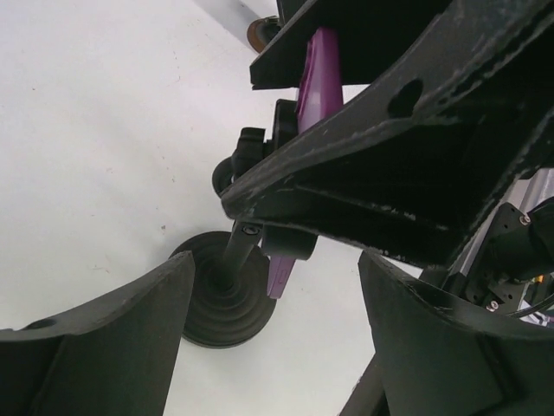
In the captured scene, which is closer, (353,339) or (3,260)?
(3,260)

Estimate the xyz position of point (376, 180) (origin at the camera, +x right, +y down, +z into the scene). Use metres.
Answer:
(0.029, -0.009, 0.103)

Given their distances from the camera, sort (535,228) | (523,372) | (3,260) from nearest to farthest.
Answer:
(523,372) < (3,260) < (535,228)

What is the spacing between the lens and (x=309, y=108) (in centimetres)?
13.2

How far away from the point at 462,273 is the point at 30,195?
491 mm

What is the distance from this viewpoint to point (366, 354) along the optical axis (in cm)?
34.7

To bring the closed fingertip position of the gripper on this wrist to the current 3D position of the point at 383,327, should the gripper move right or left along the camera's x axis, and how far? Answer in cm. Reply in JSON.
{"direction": "right", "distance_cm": 3.7}

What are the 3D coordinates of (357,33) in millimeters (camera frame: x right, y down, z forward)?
(33, -77, 145)

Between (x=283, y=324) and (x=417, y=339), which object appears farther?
(x=283, y=324)

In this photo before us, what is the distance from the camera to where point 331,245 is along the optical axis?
0.39 metres

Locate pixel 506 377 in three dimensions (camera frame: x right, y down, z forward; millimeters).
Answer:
(38, 28, 57)

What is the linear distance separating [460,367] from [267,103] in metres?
0.44

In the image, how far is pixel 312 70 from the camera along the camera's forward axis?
0.436 ft

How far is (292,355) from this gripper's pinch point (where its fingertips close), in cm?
21.4

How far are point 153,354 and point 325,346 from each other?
0.883 ft

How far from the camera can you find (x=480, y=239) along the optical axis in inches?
17.99

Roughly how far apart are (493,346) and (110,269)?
0.32 m

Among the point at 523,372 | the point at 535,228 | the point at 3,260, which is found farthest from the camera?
the point at 535,228

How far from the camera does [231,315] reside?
31.3cm

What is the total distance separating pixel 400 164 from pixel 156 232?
0.29 m

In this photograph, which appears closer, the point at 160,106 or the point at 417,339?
the point at 417,339

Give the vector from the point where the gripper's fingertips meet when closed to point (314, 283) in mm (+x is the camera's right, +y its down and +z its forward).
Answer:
(39, 61, 216)

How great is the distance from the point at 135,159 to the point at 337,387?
0.31 m

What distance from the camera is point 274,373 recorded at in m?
0.31

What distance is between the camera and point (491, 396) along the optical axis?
6.1 cm

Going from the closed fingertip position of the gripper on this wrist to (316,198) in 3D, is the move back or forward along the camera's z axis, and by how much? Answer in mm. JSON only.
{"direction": "back", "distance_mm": 35}

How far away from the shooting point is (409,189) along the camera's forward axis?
10.2cm
